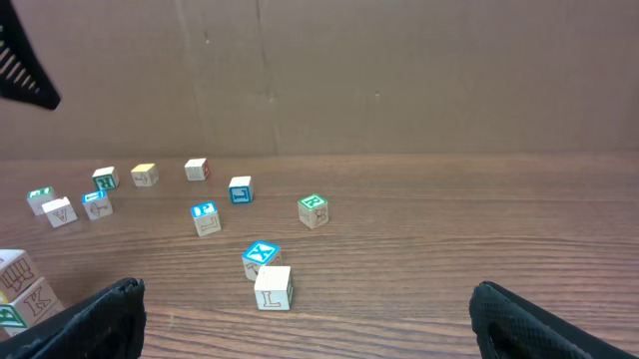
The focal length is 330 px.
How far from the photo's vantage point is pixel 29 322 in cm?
27.0

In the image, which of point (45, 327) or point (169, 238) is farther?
point (169, 238)

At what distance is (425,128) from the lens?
0.584 metres

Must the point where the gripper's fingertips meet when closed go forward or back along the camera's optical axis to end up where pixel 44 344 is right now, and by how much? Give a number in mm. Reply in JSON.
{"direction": "back", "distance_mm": 35}

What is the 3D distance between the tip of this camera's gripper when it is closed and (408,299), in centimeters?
24.4

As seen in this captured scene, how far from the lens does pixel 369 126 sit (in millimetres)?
596

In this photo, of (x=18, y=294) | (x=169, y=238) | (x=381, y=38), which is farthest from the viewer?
(x=381, y=38)

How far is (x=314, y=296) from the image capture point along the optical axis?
0.319 m

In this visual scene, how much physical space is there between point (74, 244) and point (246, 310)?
27.7 centimetres

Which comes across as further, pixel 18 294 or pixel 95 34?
pixel 95 34

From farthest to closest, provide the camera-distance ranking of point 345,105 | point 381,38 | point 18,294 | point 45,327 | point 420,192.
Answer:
point 345,105, point 381,38, point 420,192, point 18,294, point 45,327

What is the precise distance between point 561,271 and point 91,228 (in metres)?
0.580

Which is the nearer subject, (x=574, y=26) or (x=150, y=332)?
(x=150, y=332)

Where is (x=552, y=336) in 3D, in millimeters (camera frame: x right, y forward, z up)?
(49, 66, -33)

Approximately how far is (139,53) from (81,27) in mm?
112

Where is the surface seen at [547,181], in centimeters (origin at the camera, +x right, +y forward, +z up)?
(34.7, 48.2, -0.6)

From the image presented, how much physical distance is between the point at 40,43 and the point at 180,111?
0.284 m

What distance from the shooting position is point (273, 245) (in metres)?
0.344

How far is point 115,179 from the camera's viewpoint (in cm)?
56.0

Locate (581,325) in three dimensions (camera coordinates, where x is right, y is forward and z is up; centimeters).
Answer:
(22.3, 27.1, -12.4)

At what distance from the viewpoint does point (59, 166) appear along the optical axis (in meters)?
0.681

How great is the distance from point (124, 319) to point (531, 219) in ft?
1.488

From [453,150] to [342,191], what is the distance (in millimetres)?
245

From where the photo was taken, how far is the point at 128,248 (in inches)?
16.02

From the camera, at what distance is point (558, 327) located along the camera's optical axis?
0.221ft

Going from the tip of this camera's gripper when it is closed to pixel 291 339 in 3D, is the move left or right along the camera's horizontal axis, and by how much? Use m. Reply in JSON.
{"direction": "left", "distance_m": 0.022}

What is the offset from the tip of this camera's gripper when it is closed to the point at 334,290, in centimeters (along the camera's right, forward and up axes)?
(1.8, 22.9, -7.8)
